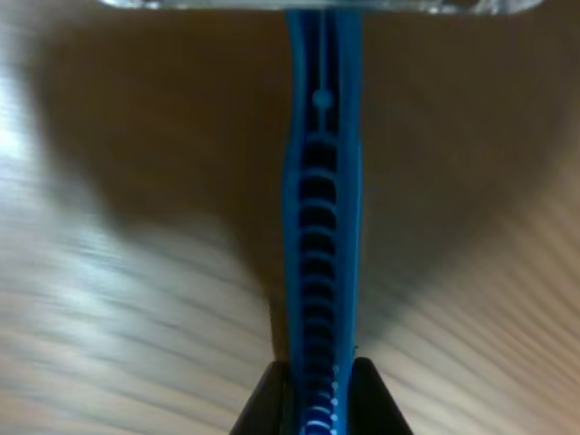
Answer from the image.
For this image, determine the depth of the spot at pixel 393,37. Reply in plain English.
Estimated at 6.4 centimetres.
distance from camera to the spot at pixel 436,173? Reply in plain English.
7.9 centimetres or so.
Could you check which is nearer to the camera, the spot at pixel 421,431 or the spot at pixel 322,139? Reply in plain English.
The spot at pixel 322,139 is the nearer one.
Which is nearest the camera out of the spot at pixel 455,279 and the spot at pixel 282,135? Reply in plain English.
the spot at pixel 282,135
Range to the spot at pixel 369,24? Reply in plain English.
About 6.2 centimetres.
